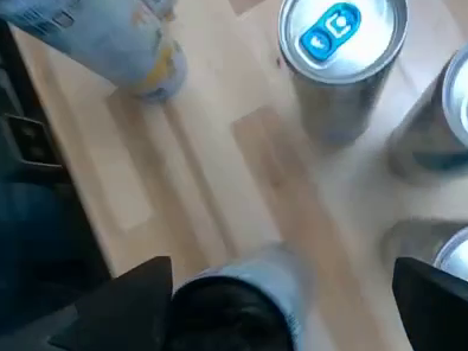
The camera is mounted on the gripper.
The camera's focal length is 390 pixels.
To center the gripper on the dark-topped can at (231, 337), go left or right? left
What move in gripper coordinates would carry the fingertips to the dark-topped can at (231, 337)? left by 16 mm / down by 33 mm / forward by 15 mm
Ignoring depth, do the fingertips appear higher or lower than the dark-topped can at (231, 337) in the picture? higher
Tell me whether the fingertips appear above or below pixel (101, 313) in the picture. above
